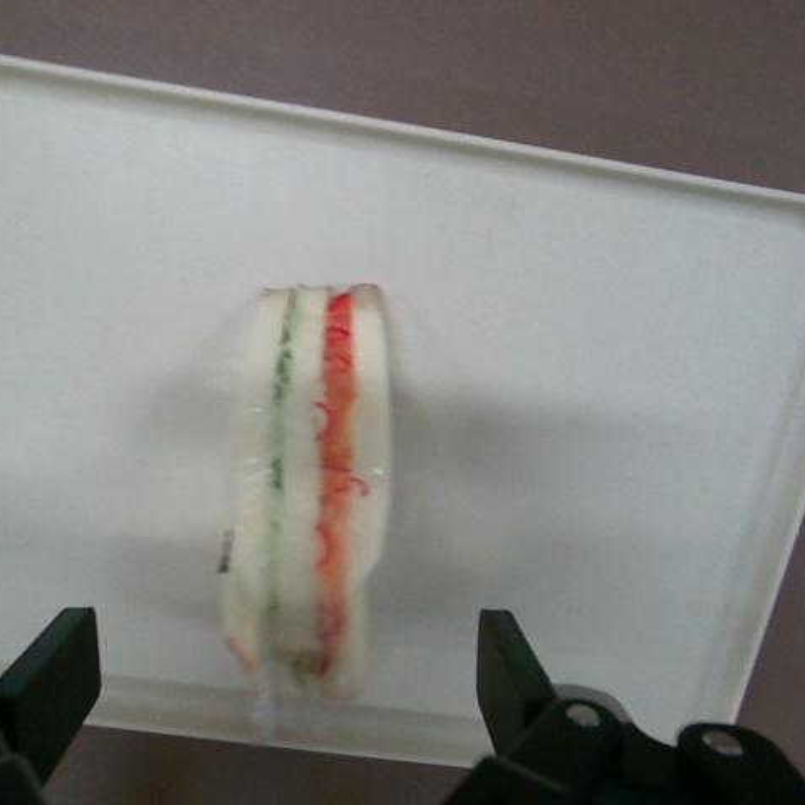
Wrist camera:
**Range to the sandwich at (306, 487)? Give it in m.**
around 0.210 m

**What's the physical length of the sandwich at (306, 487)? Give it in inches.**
around 5.7 in

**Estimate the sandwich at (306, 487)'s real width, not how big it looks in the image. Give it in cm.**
around 5.2 cm

